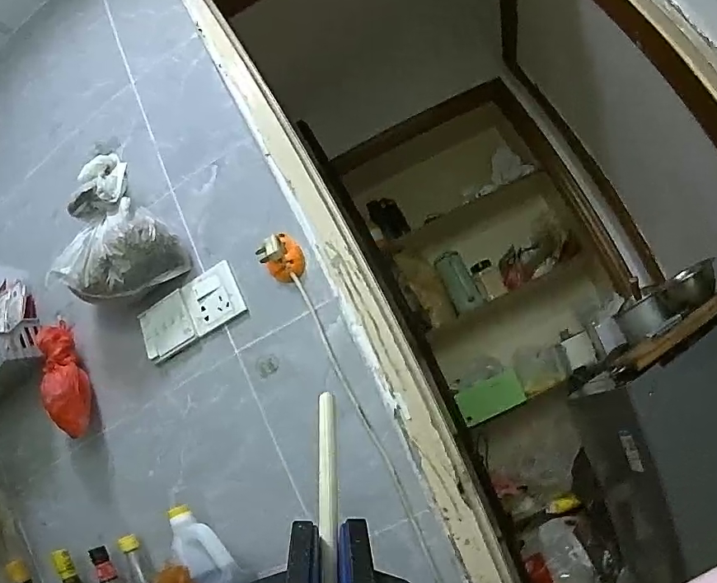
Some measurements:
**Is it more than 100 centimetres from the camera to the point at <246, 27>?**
Yes.

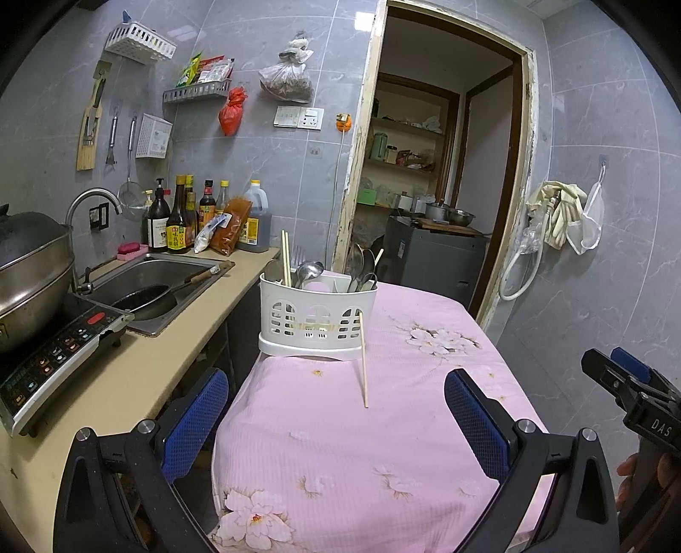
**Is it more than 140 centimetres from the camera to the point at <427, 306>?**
No.

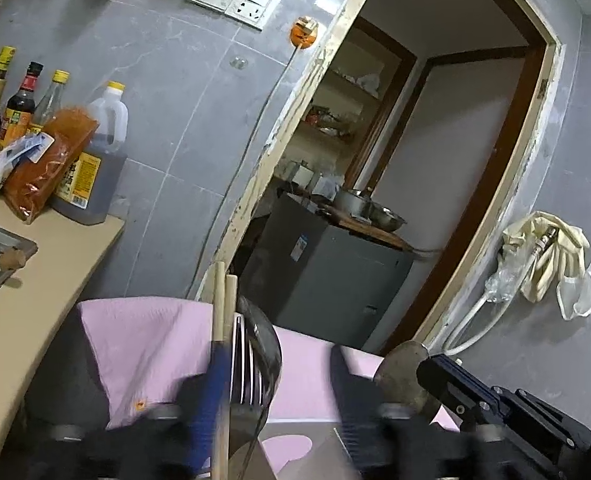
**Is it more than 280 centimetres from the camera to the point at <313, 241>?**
No.

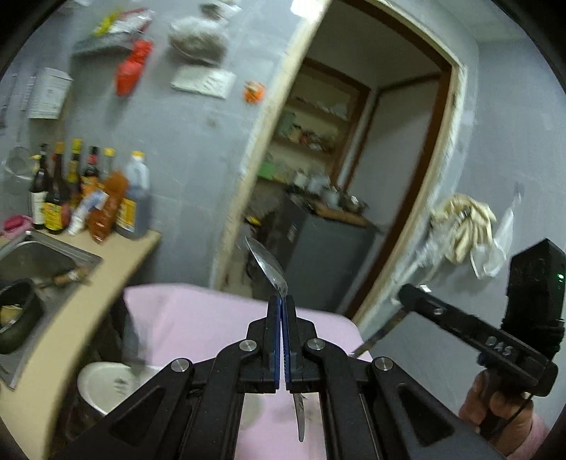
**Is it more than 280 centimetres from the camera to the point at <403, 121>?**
No.

